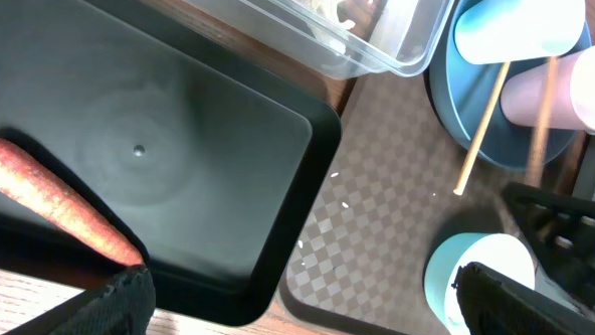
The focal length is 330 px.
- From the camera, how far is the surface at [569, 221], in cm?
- 21.9 centimetres.
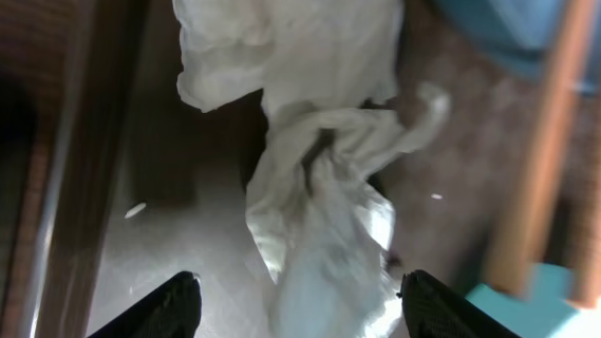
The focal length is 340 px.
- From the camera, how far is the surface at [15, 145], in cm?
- 10.1 centimetres.
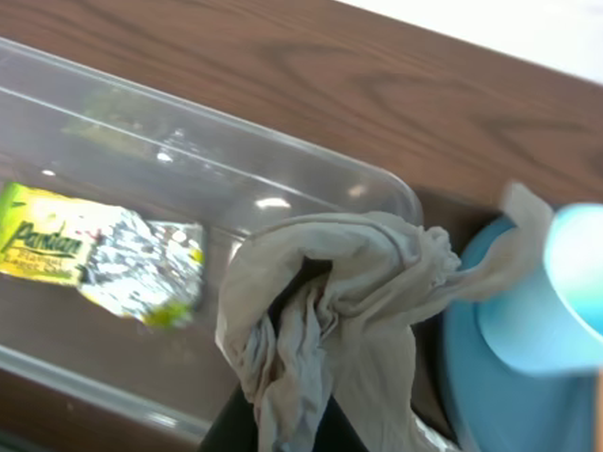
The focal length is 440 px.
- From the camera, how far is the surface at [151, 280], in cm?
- 25.3 centimetres.
